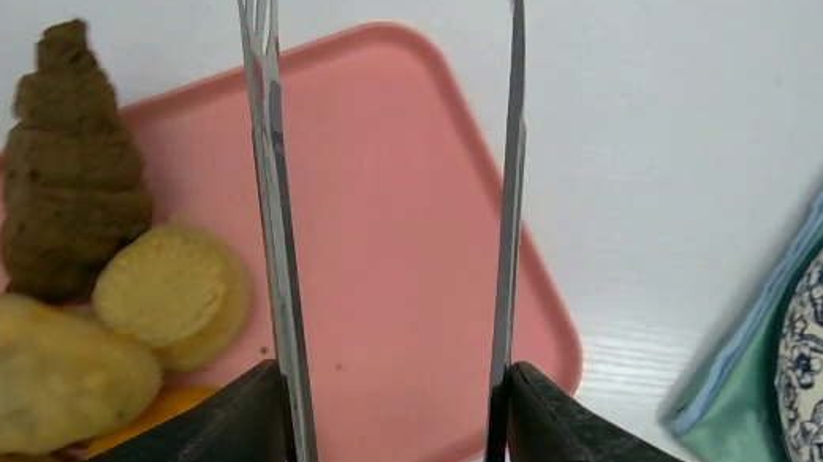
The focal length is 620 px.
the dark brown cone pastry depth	233 mm
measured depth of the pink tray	313 mm
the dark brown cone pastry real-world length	105 mm
